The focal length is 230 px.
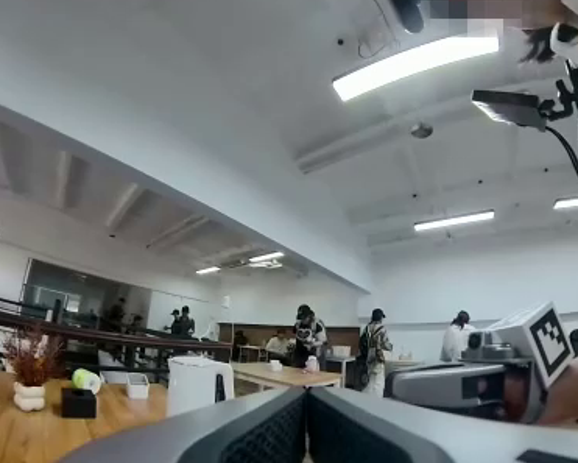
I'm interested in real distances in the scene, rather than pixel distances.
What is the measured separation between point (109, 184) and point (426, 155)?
5680mm

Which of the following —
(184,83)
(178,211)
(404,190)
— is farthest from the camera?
(178,211)

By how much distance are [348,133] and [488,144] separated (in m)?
1.848

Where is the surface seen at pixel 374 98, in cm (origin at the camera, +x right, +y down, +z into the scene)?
(94.4, -153.4, 248.3)

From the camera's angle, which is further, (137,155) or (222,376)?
(137,155)

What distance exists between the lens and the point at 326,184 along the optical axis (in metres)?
3.782

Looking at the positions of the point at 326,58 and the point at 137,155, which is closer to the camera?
the point at 137,155

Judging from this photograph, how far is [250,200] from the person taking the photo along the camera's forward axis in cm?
252.1

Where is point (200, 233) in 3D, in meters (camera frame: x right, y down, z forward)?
(-2.198, 0.000, 5.691)

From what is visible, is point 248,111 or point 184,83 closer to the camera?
point 184,83

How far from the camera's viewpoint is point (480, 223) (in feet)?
11.920

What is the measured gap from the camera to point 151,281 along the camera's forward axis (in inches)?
245.61

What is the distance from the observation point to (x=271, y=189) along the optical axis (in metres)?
2.877

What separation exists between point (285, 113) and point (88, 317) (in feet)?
23.059

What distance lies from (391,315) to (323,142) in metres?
3.471

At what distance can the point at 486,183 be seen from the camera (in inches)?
118.12

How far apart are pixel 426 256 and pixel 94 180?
693.9 centimetres

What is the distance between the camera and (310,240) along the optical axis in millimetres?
3268

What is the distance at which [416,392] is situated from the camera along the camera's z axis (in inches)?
5.99

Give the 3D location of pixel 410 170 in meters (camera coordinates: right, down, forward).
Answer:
(1.746, -0.931, 3.208)

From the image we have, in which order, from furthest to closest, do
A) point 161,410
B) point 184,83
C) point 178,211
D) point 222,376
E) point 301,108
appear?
point 178,211, point 301,108, point 184,83, point 161,410, point 222,376

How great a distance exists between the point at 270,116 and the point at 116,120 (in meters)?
1.804

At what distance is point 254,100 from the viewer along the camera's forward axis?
8.897 ft
